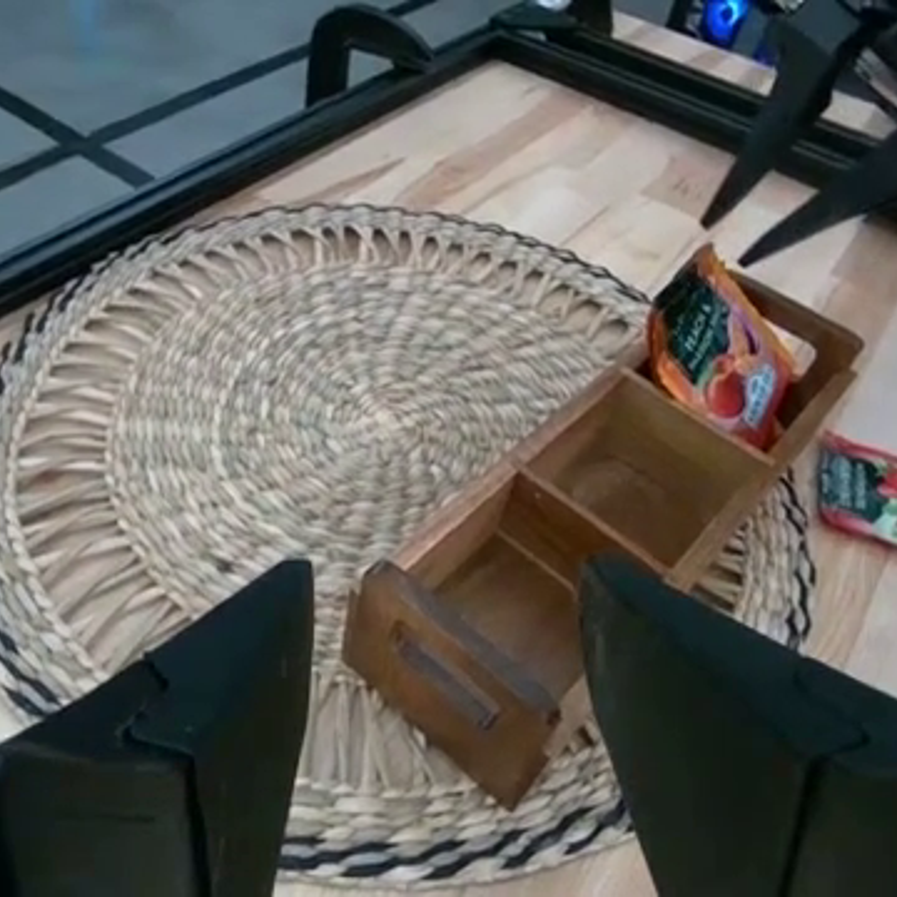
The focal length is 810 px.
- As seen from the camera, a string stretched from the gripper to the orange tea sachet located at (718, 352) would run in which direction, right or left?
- right
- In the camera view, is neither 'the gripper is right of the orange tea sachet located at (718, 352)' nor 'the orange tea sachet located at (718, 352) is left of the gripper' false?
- no
